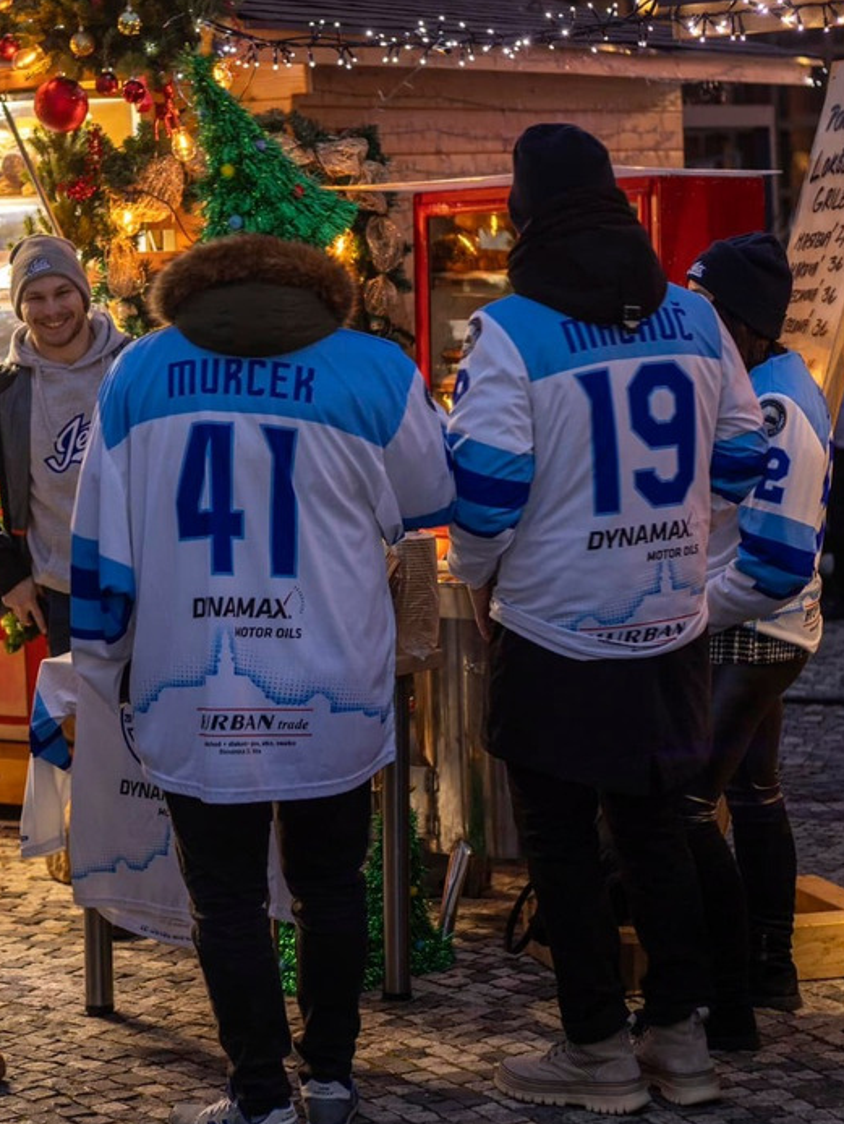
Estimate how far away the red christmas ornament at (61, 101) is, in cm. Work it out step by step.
Edges: (61, 76), (61, 133)
Real size ≈ 17.8 cm
Size in pixels = 133 - 76 = 57 px
Focal length ≈ 2260 px
Distance = focal length × real size / size in pixels = 2260 × 17.8 / 57 = 705.8 cm
